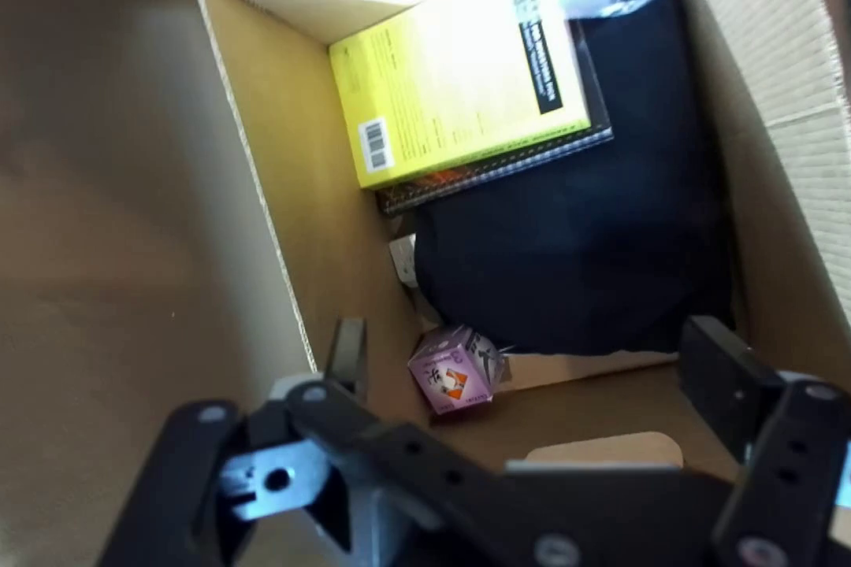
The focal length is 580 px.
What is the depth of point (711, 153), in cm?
49.1
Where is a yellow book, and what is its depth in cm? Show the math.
Pixel: (458, 73)
Opposite edges: (343, 110), (574, 46)
Size in the image = sqrt((574 - 343)**2 + (110 - 46)**2) = 240 px
Actual size ~ 21.0 cm
Distance from the camera = focal length * actual size / size in the image = 580 * 21.0 / 240 = 50.8 cm
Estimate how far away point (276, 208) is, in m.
0.374
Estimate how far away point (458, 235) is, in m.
0.529
